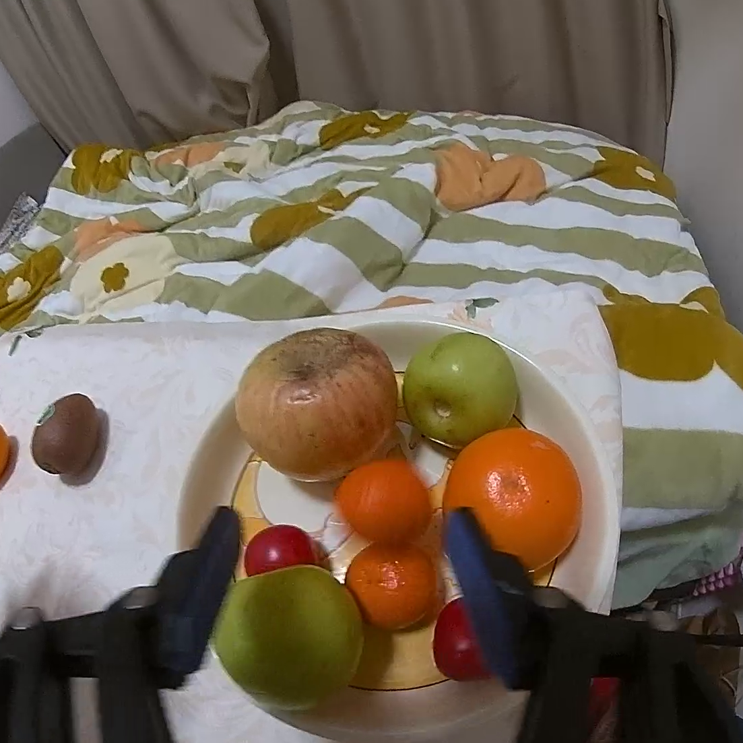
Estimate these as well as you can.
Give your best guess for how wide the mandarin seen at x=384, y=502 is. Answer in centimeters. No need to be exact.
Roughly 3 cm
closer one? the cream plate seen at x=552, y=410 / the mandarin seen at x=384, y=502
The mandarin
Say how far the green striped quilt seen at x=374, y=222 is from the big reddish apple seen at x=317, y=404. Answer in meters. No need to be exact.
Roughly 0.48 m
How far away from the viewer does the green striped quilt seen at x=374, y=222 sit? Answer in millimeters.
Roughly 553 mm
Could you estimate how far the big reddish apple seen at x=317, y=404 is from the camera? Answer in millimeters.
Roughly 157 mm
